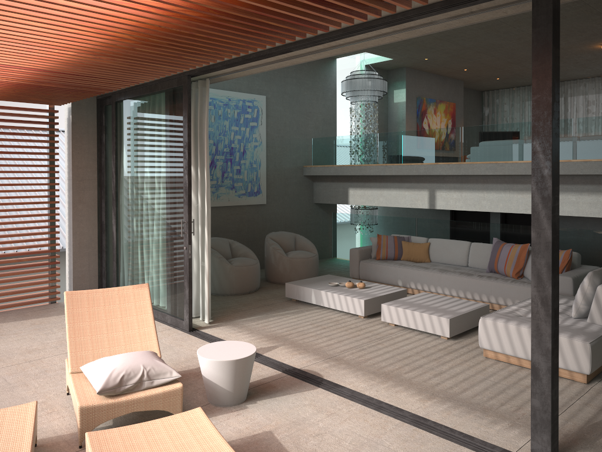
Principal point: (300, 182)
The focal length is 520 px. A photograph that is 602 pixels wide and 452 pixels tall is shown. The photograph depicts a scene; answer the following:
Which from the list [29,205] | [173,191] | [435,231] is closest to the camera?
[173,191]

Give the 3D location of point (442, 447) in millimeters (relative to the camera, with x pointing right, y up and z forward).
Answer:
(935, -1744, 3420)

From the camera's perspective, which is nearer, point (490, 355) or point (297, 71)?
point (490, 355)

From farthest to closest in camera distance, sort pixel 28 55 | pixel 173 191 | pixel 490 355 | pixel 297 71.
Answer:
pixel 297 71, pixel 173 191, pixel 490 355, pixel 28 55

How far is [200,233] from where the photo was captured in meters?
6.29

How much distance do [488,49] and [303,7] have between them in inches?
333

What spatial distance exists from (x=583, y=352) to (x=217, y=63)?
4338 mm

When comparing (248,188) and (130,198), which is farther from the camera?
(248,188)

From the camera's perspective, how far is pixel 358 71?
1108 cm

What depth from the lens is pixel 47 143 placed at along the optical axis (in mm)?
7337

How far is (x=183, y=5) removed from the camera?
3.03m

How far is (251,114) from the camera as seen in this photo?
31.6 feet

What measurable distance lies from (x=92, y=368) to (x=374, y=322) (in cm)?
342

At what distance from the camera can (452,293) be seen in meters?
7.16

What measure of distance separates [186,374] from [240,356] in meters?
0.96

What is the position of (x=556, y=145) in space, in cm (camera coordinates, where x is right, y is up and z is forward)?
(157, 23, 320)

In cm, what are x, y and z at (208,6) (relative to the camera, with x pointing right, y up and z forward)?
(-54, 102, 303)

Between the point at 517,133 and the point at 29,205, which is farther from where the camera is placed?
the point at 29,205

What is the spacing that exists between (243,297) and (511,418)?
14.6 feet

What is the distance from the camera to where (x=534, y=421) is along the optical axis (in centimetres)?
325

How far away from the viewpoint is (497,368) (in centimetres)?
477

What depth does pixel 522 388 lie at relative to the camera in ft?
14.2

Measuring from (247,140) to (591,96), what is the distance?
9.55 meters
